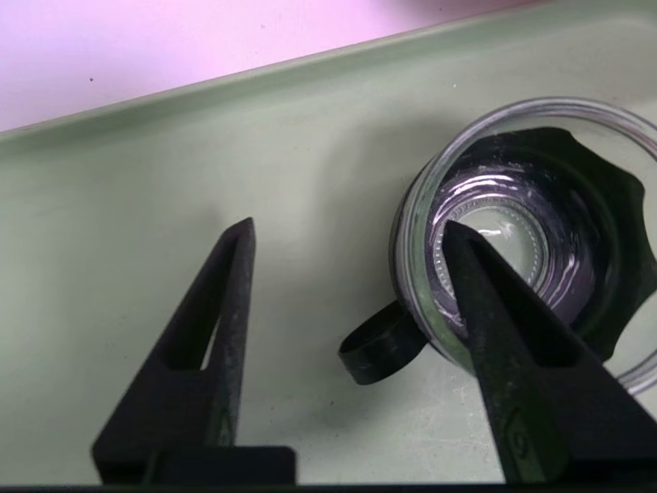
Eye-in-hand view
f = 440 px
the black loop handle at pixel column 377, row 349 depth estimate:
123 millimeters
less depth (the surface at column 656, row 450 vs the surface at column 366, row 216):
the surface at column 656, row 450
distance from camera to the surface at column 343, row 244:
157 millimeters
